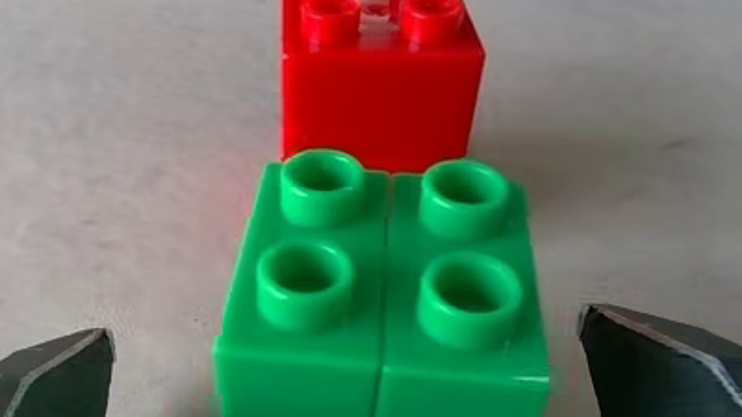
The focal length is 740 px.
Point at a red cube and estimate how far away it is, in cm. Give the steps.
Position in the image: (383, 54)
Endpoints: (282, 64), (483, 64)
Apparent size = 483 - 282 = 201 px
Real size ≈ 3.2 cm
Distance = focal length · real size / apparent size = 740 · 3.2 / 201 = 11.8 cm
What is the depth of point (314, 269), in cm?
8.0
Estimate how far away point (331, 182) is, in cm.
9.2
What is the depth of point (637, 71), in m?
0.181
